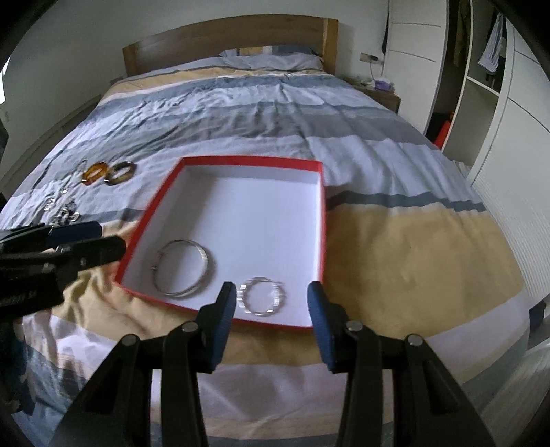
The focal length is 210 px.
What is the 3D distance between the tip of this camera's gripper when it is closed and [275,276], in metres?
0.085

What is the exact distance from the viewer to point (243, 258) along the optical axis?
227 mm

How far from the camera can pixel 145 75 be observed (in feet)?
3.459

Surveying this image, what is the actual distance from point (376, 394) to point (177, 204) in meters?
0.301

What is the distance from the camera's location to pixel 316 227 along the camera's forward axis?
0.811 ft

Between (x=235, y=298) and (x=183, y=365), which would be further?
(x=235, y=298)

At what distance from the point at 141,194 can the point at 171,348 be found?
0.314 m

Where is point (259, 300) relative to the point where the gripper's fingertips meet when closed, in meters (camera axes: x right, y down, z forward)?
(-0.014, 0.030, 0.069)

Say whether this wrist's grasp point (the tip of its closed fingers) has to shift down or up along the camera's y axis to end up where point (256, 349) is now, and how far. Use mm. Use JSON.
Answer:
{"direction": "down", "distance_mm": 65}

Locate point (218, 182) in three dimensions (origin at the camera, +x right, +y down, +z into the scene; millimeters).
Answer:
(-79, -74, 301)

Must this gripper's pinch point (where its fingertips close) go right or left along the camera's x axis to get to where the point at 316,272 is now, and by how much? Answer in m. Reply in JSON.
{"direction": "right", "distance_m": 0.043}

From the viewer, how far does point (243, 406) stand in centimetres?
12.4

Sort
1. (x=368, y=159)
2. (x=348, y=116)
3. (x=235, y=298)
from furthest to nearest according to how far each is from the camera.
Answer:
(x=348, y=116) → (x=368, y=159) → (x=235, y=298)

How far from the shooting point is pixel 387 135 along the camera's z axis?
0.402 meters

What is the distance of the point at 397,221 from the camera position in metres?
0.240

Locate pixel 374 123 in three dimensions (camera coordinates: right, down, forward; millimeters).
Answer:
(263, -278, 448)

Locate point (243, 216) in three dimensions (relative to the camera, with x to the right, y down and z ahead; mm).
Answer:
(-35, -19, 261)

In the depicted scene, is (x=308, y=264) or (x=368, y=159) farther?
(x=368, y=159)

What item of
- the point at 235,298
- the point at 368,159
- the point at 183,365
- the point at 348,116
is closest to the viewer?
the point at 183,365

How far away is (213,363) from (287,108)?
597 millimetres

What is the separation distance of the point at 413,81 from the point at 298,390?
1.827 m

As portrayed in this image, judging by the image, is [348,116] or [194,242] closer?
[194,242]

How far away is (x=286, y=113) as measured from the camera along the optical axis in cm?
48.2

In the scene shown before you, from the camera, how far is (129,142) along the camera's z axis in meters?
0.438

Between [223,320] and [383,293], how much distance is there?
0.555 ft

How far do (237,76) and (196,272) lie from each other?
1.194m

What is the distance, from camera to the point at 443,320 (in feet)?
0.508
